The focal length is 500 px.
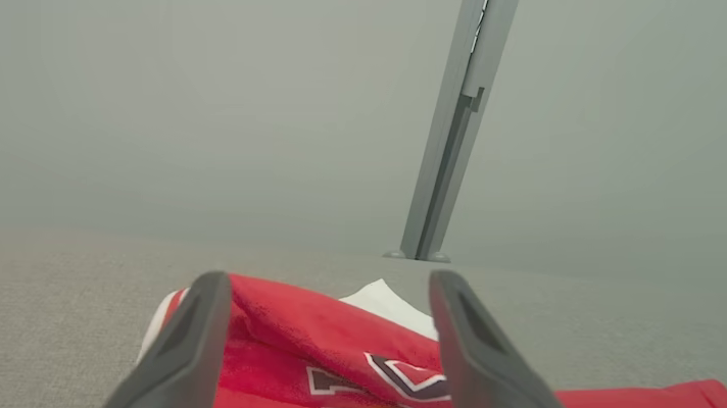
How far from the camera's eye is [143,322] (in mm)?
306

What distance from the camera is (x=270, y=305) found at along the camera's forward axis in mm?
205

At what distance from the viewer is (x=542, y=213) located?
79.2 cm

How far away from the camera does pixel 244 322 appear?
0.210 m

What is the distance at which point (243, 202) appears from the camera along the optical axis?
0.683 m

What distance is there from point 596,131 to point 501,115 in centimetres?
14.7

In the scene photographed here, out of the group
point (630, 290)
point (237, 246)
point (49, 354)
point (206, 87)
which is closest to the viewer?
point (49, 354)

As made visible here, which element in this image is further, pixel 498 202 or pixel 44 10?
pixel 498 202

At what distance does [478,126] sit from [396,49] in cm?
16.6

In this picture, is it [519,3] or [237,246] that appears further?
[519,3]

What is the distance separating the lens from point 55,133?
1.952 ft

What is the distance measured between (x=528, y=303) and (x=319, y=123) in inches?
14.07

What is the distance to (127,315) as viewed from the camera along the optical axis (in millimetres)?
309

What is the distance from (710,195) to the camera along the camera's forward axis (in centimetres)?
81.9

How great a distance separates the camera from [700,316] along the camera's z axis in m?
0.489

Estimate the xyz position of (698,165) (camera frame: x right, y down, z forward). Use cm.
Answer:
(51.3, -5.8, 79.5)

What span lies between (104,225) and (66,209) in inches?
1.98

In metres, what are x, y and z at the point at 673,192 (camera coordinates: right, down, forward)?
(0.481, -0.018, 0.807)

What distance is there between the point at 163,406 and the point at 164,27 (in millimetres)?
590

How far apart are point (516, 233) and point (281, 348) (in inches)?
25.50

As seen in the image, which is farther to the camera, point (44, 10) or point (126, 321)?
point (44, 10)

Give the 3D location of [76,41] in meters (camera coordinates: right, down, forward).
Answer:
(-0.326, -0.185, 0.557)

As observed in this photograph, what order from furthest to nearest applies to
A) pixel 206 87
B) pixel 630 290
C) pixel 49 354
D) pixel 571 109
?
pixel 571 109 > pixel 206 87 > pixel 630 290 > pixel 49 354
